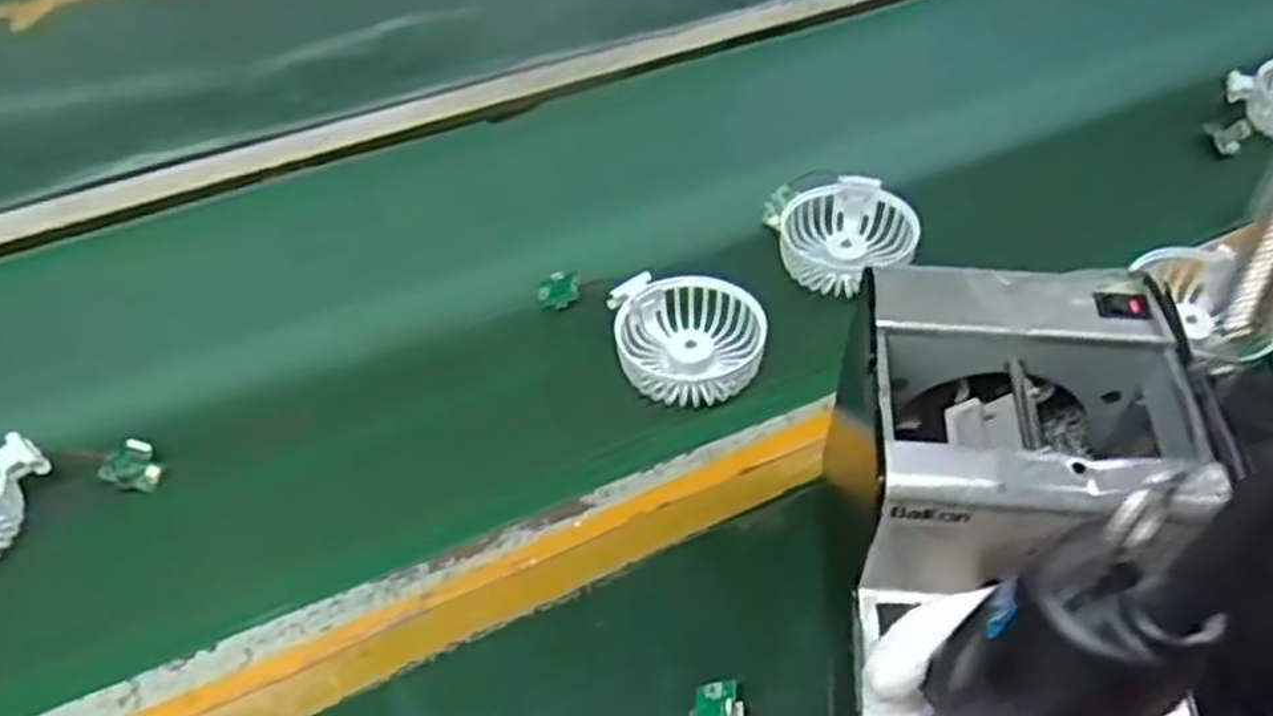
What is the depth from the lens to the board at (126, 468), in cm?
55.1
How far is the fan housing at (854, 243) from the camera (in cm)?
63.7
